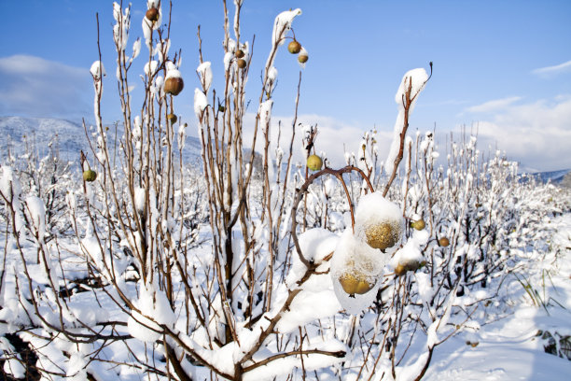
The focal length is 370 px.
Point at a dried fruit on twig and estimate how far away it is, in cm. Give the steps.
Location: (355, 283)
Endpoints: (339, 278), (372, 287)
Apparent span = √((372 - 339)² + (287 - 278)²) = 34 px
Actual span ≈ 6.0 cm
Distance = focal length × actual span / apparent span = 370 × 6.0 / 34 = 65.3 cm
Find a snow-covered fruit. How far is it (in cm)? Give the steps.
Location: (379, 221)
Endpoints: (368, 194), (390, 247)
Apparent span = √((390 - 368)² + (247 - 194)²) = 57 px
Actual span ≈ 9.6 cm
Distance = focal length × actual span / apparent span = 370 × 9.6 / 57 = 62.3 cm
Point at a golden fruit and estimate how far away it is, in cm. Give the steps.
Location: (383, 234)
Endpoints: (367, 239), (401, 230)
Apparent span = √((401 - 367)² + (239 - 230)²) = 35 px
Actual span ≈ 5.9 cm
Distance = focal length × actual span / apparent span = 370 × 5.9 / 35 = 62.4 cm
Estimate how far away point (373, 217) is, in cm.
61.4
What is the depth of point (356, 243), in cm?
64.5
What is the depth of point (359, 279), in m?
0.641
